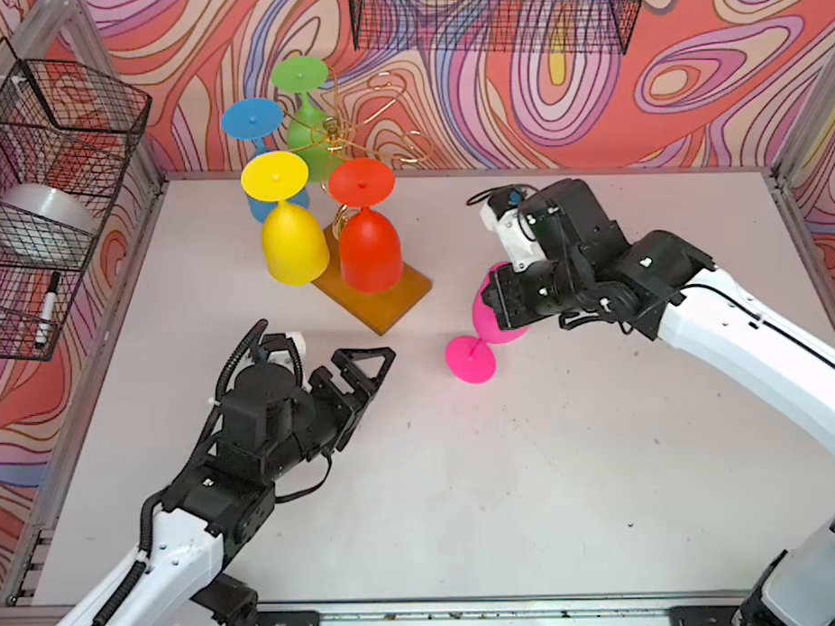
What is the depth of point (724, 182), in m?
1.266
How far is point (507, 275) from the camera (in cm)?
68.8
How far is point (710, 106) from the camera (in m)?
1.179
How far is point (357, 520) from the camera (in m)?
0.846
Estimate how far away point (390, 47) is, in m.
1.095
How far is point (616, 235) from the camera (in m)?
0.605
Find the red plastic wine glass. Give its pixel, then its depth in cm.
(372, 257), 84.0 cm
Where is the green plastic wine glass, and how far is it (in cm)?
(308, 133), 84.1 cm
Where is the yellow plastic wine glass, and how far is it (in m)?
(297, 252), 0.840 m
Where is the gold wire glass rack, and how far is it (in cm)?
(351, 113), 118.3 cm
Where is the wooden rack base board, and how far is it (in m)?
(382, 311), 1.026 m
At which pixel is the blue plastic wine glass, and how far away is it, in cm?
(256, 120), 82.4 cm
